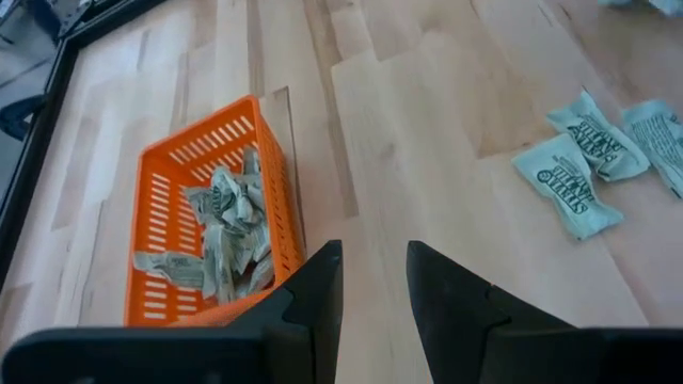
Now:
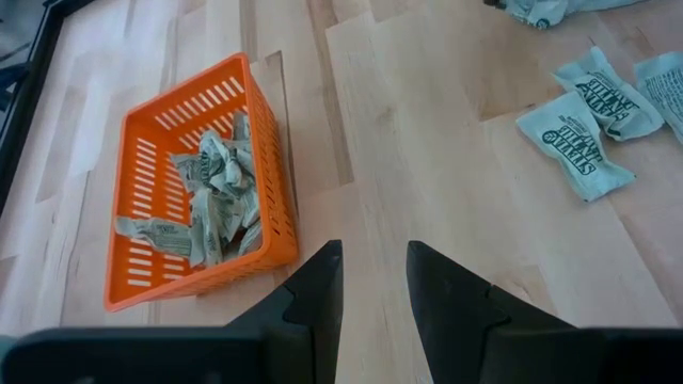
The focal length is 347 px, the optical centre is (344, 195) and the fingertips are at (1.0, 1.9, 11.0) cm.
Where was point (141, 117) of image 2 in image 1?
[156, 154]
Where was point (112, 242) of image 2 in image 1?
[130, 276]
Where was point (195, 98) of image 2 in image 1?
[208, 135]
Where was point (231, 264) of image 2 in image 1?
[244, 300]
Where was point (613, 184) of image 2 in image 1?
[604, 223]
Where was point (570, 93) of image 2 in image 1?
[562, 134]
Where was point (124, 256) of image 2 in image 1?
[140, 290]
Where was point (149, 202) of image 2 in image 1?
[164, 235]
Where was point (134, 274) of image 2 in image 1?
[150, 307]
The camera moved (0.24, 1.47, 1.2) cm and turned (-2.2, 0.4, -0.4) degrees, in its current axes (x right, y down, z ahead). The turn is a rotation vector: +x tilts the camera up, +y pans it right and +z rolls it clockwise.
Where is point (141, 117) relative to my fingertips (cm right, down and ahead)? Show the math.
In image 1: (156, 154)
Lens distortion: small
With the camera's turn undone = (156, 154) rotated by (2.2, -0.4, 0.4) degrees = (152, 139)
Disparity in y = 139 - 117 = 22 px
Pixels from centre = 139 - 195 = -56 px
Depth = (focal length * move down - pixels from centre * move ahead) / disparity = (347 * 1.47 - (-56) * 1.2) / 22 = (510.09 - (-67.2)) / 22 = 577.29 / 22 = 26.2 cm
Right of the camera ~ -15.5 cm
Down from the camera ~ -5.9 cm
From the fingertips = (right, down, depth) - fingertips = (-15.5, -5.9, 26.2) - (1.0, 1.9, 11.0) = (-16.5, -7.8, 15.2) cm
Between the fingers? no
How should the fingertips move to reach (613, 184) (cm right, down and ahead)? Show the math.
In image 1: (604, 223)
Lens distortion: small
With the camera's turn undone = (604, 223) rotated by (2.2, -0.4, 0.4) degrees = (599, 211)
Disparity in y = 211 - 184 = 27 px
Pixels from centre = 211 - 195 = 16 px
Depth = (focal length * move down - pixels from centre * move ahead) / disparity = (347 * 1.47 - 16 * 1.2) / 27 = (510.09 - 19.2) / 27 = 490.89 / 27 = 18.2 cm
Right of the camera ~ 14.3 cm
Down from the camera ~ -0.6 cm
From the fingertips = (right, down, depth) - fingertips = (14.3, -0.6, 18.2) - (1.0, 1.9, 11.0) = (13.3, -2.5, 7.2) cm
Between the fingers? no
